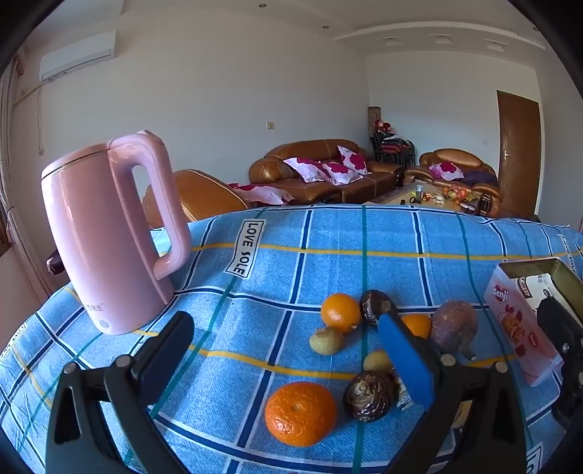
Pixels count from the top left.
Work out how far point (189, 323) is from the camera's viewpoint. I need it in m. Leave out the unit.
0.092
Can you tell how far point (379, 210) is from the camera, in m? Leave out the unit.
0.295
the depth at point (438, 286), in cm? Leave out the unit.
21.9
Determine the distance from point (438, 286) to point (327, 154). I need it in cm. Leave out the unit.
277.9
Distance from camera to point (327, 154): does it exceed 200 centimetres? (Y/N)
Y
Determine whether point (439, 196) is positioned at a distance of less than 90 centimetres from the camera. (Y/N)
N
